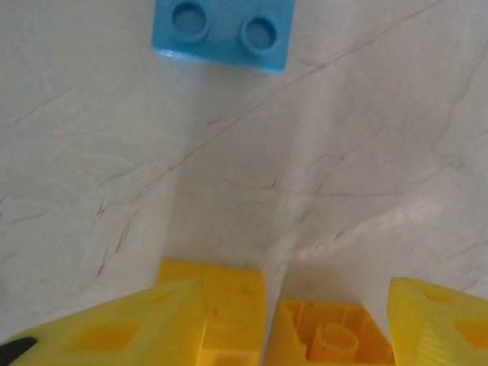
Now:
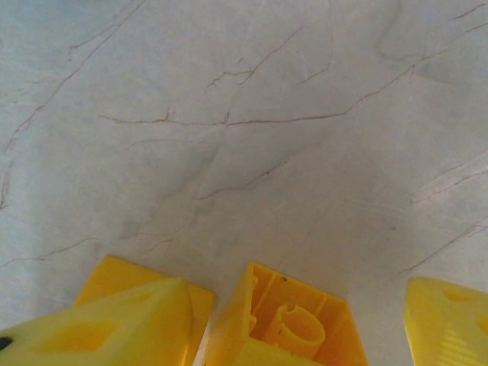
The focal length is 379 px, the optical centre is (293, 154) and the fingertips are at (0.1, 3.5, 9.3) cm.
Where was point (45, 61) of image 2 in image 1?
[185, 131]
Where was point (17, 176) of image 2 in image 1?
[137, 224]
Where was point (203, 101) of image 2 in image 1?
[303, 176]
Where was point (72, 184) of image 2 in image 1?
[186, 234]
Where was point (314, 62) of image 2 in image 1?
[388, 153]
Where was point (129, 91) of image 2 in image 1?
[248, 162]
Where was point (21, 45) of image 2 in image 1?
[168, 117]
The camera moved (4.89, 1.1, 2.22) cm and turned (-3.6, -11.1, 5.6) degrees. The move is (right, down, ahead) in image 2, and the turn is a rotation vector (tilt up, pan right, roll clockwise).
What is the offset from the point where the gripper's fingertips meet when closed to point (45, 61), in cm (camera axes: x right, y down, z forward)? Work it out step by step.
Same point in image 1: (185, 131)
Lens distortion: small
Without the rotation = (185, 131) rotated by (3.6, 11.1, -5.6) degrees = (258, 115)
Shift in x = 258 - 45 = 213 px
Pixels from centre = 258 - 293 = -35 px
Depth = (focal length * move right - pixels from centre * move ahead) / shift = (379 * 4.89 - (-35) * 2.22) / 213 = (1853.31 - (-77.7)) / 213 = 1931.01 / 213 = 9.1 cm
Right of the camera = (x - centre x) * depth / focal length = (45 - 293) * 9.1 / 379 = -6.0 cm
Down from the camera = (y - centre y) * depth / focal length = (61 - 154) * 9.1 / 379 = -2.2 cm
Offset = (right, down, depth) - fingertips = (-6.0, -2.2, 9.1) - (0.1, 3.5, 9.3) = (-6.1, -5.7, -0.2) cm
Between the fingers? no
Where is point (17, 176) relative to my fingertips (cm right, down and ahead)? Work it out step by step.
Same point in image 1: (137, 224)
Lens distortion: small
Without the rotation = (137, 224) rotated by (3.6, 11.1, -5.6) degrees = (224, 207)
Shift in x = 224 - 17 = 207 px
Pixels from centre = 224 - 293 = -69 px
Depth = (focal length * move right - pixels from centre * move ahead) / shift = (379 * 4.89 - (-69) * 2.22) / 207 = (1853.31 - (-153.18)) / 207 = 2006.49 / 207 = 9.7 cm
Right of the camera = (x - centre x) * depth / focal length = (17 - 293) * 9.7 / 379 = -7.1 cm
Down from the camera = (y - centre y) * depth / focal length = (176 - 154) * 9.7 / 379 = 0.6 cm
Offset = (right, down, depth) - fingertips = (-7.1, 0.6, 9.7) - (0.1, 3.5, 9.3) = (-7.2, -2.9, 0.4) cm
Between the fingers? no
